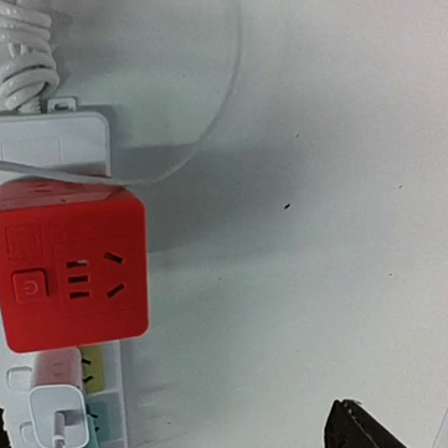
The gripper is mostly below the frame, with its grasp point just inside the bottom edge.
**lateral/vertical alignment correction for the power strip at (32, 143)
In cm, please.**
Left 6.3 centimetres and up 3.2 centimetres.

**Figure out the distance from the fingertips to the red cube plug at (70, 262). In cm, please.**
8.3 centimetres.

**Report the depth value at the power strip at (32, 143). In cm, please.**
20.2 centimetres.

